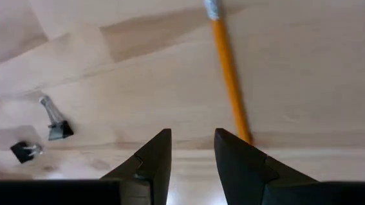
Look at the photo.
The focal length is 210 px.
Find the distance between the surface at column 153, row 99 and the camera. Give it in mm. Reply in plain English.
=> The surface at column 153, row 99 sits about 187mm away.
Find the distance between the surface at column 38, row 151 and the camera. Give it in mm. Reply in plain English.
=> The surface at column 38, row 151 sits about 321mm away.
Find the distance between the surface at column 177, row 33 and the camera. Give it in mm. Reply in plain English.
=> The surface at column 177, row 33 sits about 151mm away.
Find the distance between the pencil seen at column 228, row 76 and the camera. Give it in mm. Reply in plain English.
=> The pencil seen at column 228, row 76 sits about 149mm away.
Find the distance between the surface at column 264, row 39 and the camera. Give it in mm. Reply in plain English.
=> The surface at column 264, row 39 sits about 133mm away.
Find the distance between the surface at column 315, row 27 and the camera. Give it in mm. Reply in plain English.
=> The surface at column 315, row 27 sits about 121mm away.
Distance of the surface at column 89, row 167 from the lens in mm? Reply in plain English.
=> Approximately 282mm.
distance camera the surface at column 150, row 143
Give it in mm. Reply in plain English.
=> I'd estimate 86mm.
